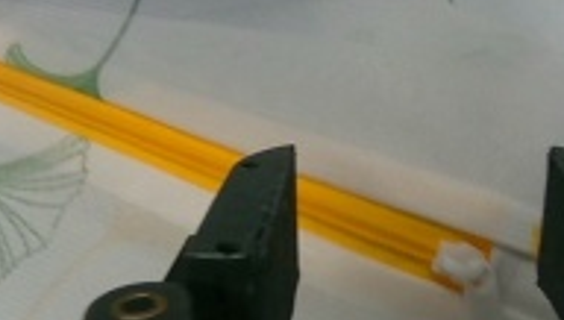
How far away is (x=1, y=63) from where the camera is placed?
198 millimetres

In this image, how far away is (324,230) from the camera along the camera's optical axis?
0.485 ft

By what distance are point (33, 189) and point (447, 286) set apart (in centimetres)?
10.8

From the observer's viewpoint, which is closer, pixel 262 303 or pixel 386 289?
pixel 262 303

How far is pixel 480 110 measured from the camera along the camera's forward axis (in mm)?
157

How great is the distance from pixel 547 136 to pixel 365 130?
0.04 meters

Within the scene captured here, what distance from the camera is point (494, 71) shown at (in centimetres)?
16.3

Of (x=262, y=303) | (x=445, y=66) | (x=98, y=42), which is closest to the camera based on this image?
(x=262, y=303)

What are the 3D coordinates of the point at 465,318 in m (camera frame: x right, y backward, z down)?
(0.038, -0.127, 0.032)

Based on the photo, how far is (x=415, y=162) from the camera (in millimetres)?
151

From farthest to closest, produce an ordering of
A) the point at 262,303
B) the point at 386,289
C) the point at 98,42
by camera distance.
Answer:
1. the point at 98,42
2. the point at 386,289
3. the point at 262,303

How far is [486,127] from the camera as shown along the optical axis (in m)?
0.15

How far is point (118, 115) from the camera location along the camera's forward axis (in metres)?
0.18

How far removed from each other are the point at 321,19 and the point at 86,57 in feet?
0.23

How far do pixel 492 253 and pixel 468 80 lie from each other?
5.2 centimetres

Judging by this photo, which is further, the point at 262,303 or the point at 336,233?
the point at 336,233

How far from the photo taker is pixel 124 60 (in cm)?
18.9

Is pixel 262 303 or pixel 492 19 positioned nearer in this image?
pixel 262 303

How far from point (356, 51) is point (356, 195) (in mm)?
50

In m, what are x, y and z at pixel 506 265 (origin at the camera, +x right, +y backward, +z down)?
(0.047, -0.127, 0.022)

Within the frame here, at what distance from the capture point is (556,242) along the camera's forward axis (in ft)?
0.29

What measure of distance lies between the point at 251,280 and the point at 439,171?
8.6cm

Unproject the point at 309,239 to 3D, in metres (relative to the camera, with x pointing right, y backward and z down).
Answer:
(0.007, -0.149, 0.018)
